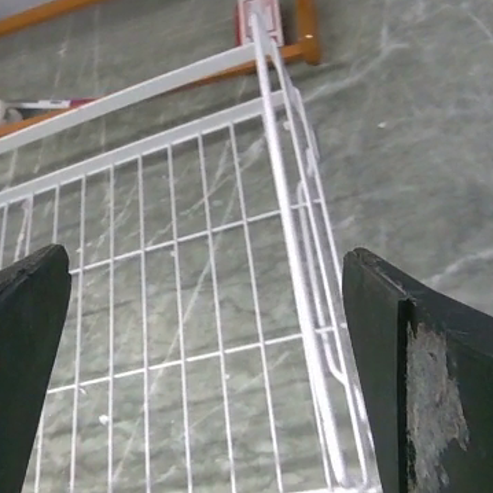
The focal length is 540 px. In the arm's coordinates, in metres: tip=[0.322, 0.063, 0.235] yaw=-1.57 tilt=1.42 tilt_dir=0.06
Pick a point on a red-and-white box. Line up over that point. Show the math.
Red-and-white box: pixel (260, 0)
Where the gripper would land: (362, 392)
Offset right in the picture ≈ -0.046 m
Offset up in the picture ≈ 0.336 m
Picture right, in the arm's axes = (cos(yaw), sin(yaw)) = (cos(-1.57), sin(-1.57)) = (0.001, -1.000)
Picture up, in the arm's axes = (-sin(yaw), cos(yaw)) = (1.000, 0.001)
Move = offset right * picture right + offset up * picture up = -0.046 * (0.001, -1.000) + 0.336 * (1.000, 0.001) = (0.336, 0.046) m
Target = tip + move = (0.322, 0.063) + (0.336, 0.046) = (0.658, 0.109) m
Length of the move = sqrt(0.336^2 + 0.046^2) = 0.339 m
Lined up before the move (within 0.02 m)? 0.339 >= 0.02, so no
